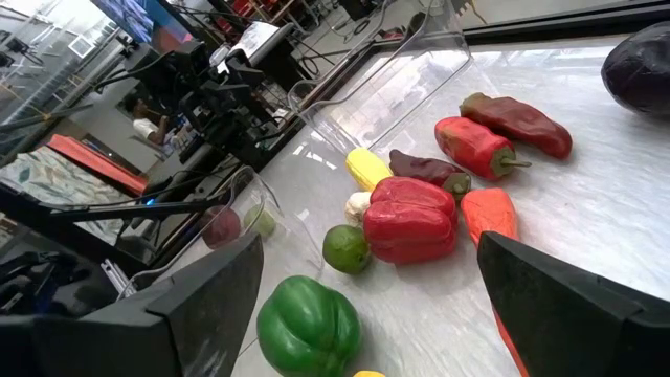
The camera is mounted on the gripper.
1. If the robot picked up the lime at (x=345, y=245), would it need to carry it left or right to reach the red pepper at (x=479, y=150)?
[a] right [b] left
a
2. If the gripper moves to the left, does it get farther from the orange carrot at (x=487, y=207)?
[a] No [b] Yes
b
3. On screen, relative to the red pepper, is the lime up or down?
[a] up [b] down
b
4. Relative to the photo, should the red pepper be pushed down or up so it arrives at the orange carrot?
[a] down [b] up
a
